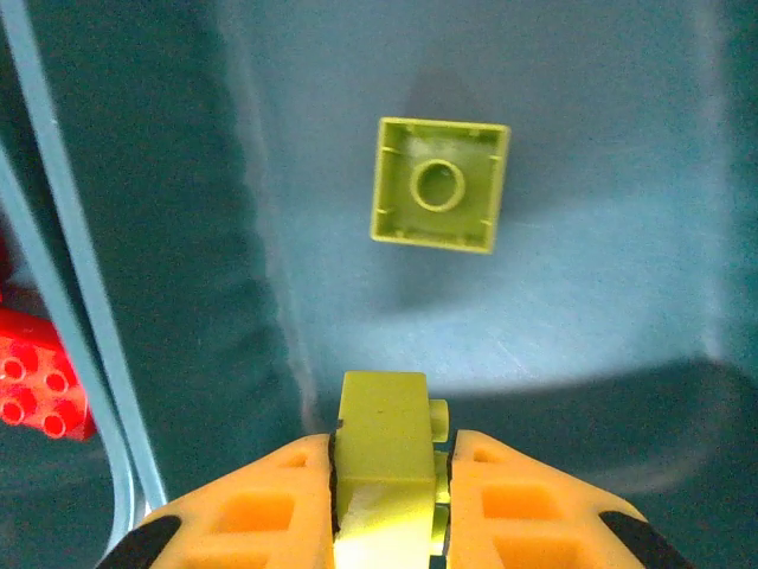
<question>In OpenGL-style texture coordinates with v = 0 at the bottom of the image, which has the smaller v, the red lego at x=43, y=397 or the light green lego at x=441, y=168?
[1] the red lego
[2] the light green lego</question>
<answer>1</answer>
<question>With image rows numbered from the top starting at zero, is the row number of the red lego at x=43, y=397 larger than that of the light green lego at x=441, y=168?
[1] yes
[2] no</question>
<answer>1</answer>
<question>Which side of the light green lego at x=441, y=168, right or left from the camera's view, is farther from the red lego at x=43, y=397 for a hand to reach in?
[1] left
[2] right</question>
<answer>2</answer>
<question>When swapping the red lego at x=43, y=397 and the light green lego at x=441, y=168, which object travels toward the right of the frame: the red lego at x=43, y=397 or the light green lego at x=441, y=168?
[1] the red lego
[2] the light green lego</question>
<answer>1</answer>
<question>If you read the photo like a line of English text, does the teal container at x=206, y=135 come after or before the middle?
[1] before
[2] after</question>
<answer>1</answer>
